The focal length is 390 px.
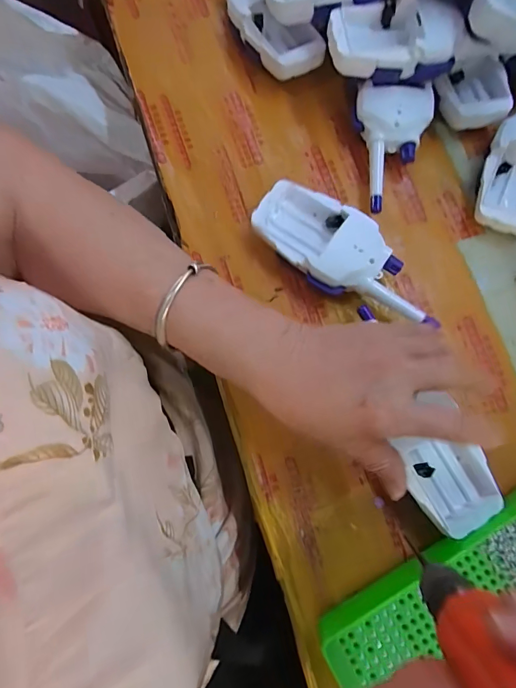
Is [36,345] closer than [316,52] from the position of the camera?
Yes

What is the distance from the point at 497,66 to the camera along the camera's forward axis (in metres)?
0.35

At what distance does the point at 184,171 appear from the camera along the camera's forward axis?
35.6 centimetres

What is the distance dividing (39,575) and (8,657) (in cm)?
2.4

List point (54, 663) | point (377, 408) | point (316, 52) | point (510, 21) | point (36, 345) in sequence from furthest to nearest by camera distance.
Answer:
point (316, 52)
point (510, 21)
point (377, 408)
point (36, 345)
point (54, 663)

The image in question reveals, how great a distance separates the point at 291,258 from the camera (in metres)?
0.31

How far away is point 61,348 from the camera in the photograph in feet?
0.59

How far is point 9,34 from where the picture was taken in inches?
16.67

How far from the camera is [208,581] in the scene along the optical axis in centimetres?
24.1

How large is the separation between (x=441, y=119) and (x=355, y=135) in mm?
83

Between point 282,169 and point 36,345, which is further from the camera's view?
point 282,169

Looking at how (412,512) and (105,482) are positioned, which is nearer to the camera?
(105,482)

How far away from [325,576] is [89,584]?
0.19m

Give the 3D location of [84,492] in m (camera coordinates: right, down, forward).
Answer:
(-0.074, 0.064, 0.167)

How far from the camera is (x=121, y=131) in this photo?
0.42 m

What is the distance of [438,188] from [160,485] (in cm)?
33.2

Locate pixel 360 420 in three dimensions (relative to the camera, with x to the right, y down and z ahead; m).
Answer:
(0.057, 0.043, 0.217)

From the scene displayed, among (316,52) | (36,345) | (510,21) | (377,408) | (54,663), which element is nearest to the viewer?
(54,663)

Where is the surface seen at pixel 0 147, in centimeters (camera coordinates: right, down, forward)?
(-14.0, -10.7, 21.3)

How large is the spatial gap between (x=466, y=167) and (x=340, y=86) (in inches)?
5.47

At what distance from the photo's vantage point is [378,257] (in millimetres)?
299

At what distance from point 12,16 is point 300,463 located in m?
0.53

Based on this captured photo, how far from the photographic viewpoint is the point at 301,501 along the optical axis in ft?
0.98
